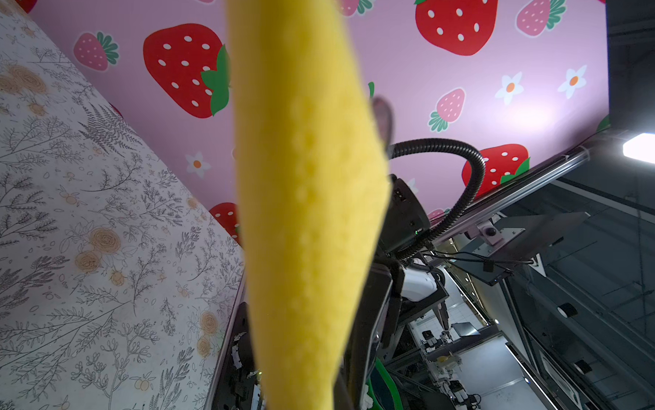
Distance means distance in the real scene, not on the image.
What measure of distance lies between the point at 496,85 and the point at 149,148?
30.78 inches

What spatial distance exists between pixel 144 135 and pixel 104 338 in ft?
1.49

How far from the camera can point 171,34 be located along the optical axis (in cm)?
49.1

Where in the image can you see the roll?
(310,208)

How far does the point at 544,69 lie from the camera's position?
590 millimetres

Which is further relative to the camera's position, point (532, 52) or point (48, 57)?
point (532, 52)

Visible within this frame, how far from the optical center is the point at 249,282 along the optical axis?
73 mm

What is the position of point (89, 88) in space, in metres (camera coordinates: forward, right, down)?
(0.446, -0.461, -0.212)

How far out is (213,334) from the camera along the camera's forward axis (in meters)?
0.41

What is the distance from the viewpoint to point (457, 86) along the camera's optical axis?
1.916 ft

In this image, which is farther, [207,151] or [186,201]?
[207,151]

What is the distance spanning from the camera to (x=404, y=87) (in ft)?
1.88

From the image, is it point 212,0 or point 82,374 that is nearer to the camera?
point 82,374

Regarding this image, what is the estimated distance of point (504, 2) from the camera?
52.7cm

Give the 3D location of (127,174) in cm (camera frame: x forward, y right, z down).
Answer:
(42.4, -36.5, -5.2)

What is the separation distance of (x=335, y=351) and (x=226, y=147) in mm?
599

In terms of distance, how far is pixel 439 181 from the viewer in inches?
26.97

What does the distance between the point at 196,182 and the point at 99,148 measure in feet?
0.76
